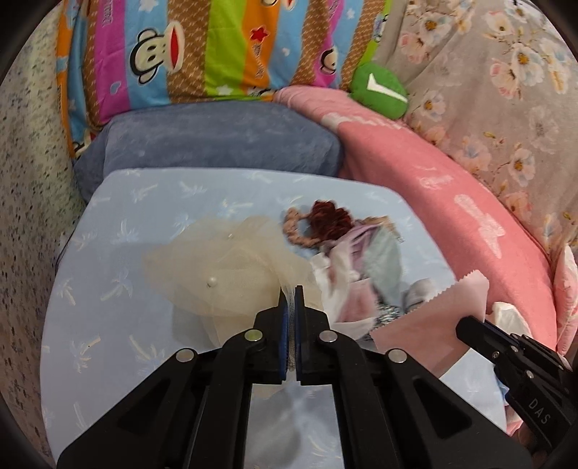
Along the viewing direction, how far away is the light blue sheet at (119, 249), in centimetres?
Around 23.0 cm.
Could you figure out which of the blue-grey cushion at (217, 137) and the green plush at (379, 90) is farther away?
The green plush.
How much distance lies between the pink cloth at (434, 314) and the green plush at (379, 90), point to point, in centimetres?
Around 122.0 cm.
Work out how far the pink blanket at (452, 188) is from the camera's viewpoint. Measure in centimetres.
Around 57.4 cm.
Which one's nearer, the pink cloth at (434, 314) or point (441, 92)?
The pink cloth at (434, 314).
